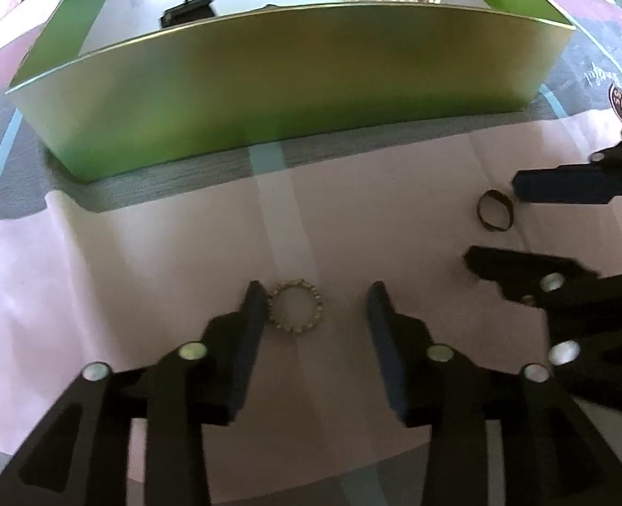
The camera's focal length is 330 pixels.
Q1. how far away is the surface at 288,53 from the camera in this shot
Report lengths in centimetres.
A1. 10.4

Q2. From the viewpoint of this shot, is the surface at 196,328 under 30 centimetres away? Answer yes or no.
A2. Yes

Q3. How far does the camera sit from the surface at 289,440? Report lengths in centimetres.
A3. 10.9

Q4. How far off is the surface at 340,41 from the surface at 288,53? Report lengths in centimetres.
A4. 2.0

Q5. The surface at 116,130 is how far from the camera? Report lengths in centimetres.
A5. 11.6

